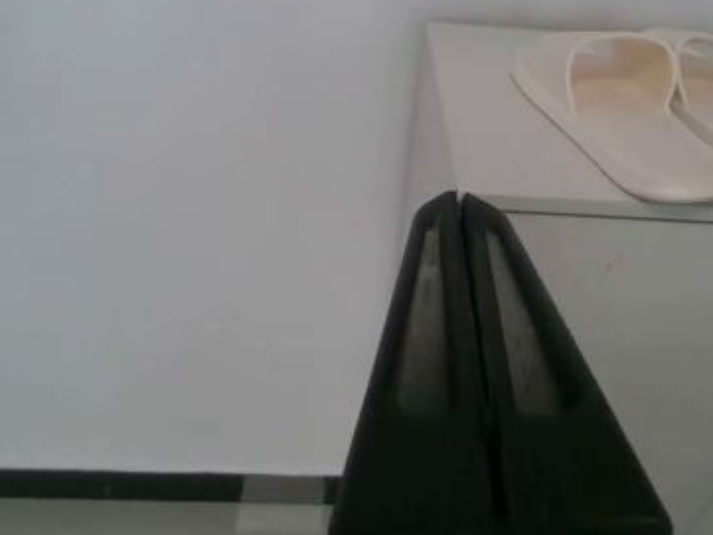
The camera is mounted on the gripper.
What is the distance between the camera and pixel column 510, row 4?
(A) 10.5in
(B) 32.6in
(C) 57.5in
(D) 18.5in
D
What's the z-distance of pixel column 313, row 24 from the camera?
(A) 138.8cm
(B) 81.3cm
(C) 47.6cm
C
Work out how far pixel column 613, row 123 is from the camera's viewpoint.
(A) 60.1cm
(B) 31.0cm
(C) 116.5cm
B
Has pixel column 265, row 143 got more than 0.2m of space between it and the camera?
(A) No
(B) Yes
B
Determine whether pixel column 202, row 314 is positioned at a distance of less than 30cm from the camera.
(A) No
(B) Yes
A
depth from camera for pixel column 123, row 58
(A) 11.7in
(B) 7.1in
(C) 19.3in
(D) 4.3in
C
